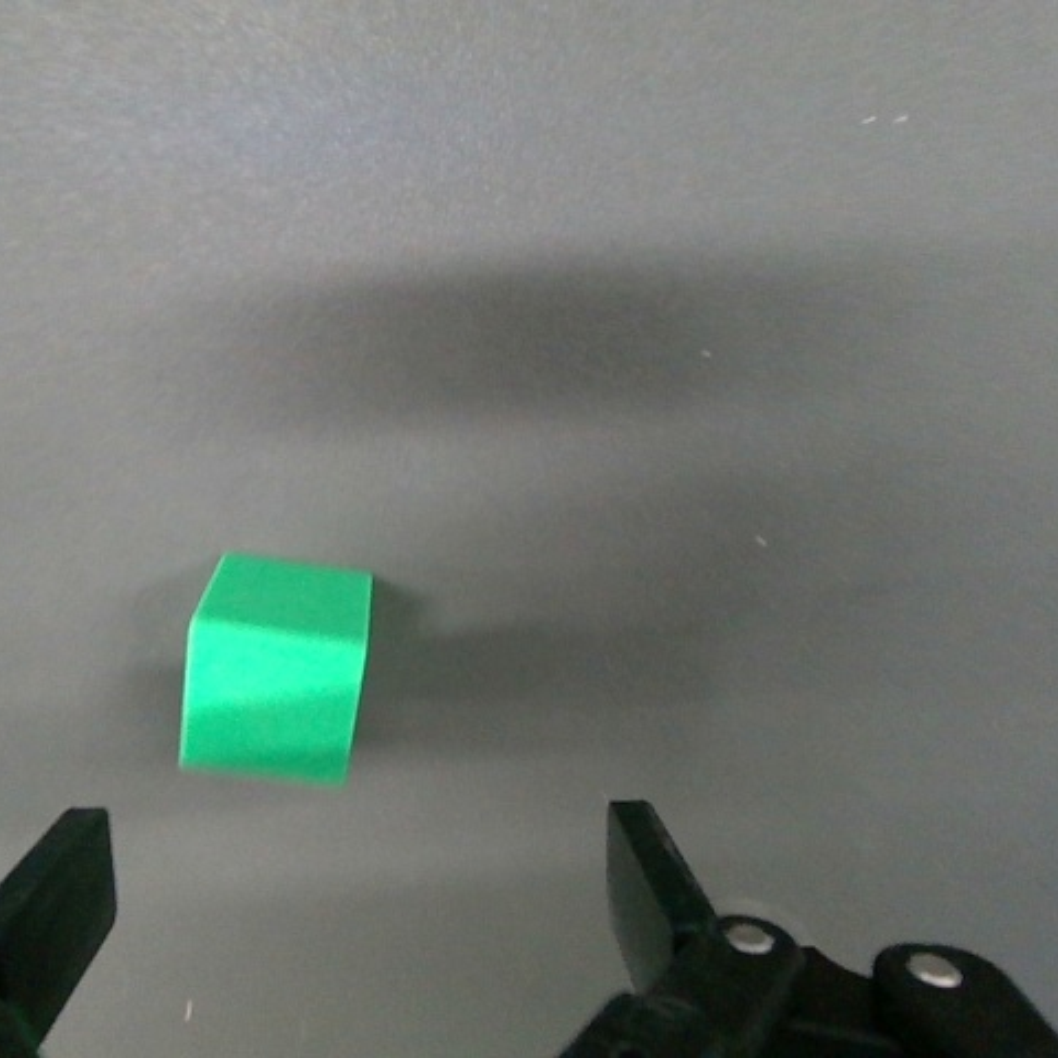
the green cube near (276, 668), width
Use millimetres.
~35 mm

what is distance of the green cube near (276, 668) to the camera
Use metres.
~0.168 m

